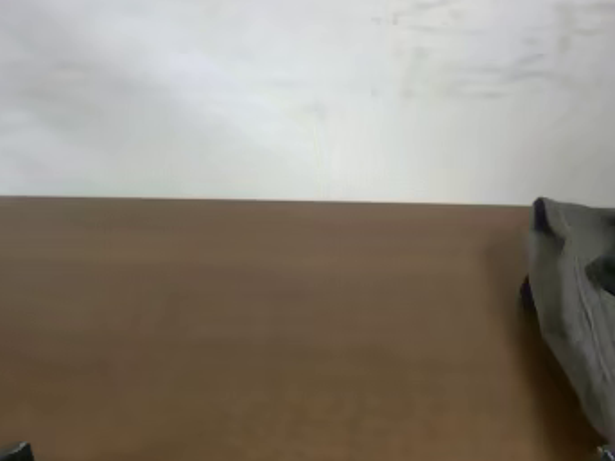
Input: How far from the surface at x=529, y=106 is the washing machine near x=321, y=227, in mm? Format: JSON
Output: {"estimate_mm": null}
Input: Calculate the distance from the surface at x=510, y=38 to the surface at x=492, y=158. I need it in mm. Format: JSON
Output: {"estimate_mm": 116}
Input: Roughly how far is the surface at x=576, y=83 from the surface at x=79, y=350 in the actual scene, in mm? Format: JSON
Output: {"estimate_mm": 492}
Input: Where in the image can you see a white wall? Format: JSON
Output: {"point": [277, 63]}
